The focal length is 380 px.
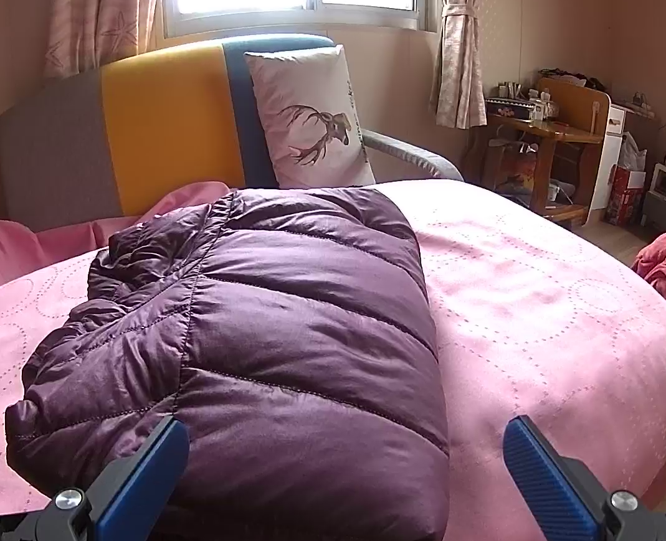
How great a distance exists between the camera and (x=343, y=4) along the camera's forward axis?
1377 mm

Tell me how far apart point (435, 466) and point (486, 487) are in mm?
90

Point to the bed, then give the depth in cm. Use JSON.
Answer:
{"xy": [562, 334], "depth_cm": 32.2}

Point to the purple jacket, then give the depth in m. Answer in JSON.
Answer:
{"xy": [282, 346], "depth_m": 0.177}

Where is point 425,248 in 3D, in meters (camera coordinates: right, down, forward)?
(0.117, -0.030, 0.487)

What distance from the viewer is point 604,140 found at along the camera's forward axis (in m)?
1.652

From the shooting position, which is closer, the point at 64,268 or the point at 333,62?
the point at 64,268

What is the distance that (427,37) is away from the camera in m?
1.533

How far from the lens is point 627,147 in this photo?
1.832 m

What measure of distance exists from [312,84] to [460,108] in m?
0.795

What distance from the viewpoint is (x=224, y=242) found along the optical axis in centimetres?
26.3

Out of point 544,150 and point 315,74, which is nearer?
point 315,74

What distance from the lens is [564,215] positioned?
69.28 inches

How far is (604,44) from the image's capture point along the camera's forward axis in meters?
2.006

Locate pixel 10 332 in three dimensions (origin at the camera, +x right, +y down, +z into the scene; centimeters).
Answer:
(-39.8, 6.2, 34.9)

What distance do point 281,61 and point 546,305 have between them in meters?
0.989

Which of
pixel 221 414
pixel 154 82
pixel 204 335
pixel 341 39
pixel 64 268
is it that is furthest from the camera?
pixel 341 39

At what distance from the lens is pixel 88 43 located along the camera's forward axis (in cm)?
91.0

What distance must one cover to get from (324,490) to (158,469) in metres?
0.066
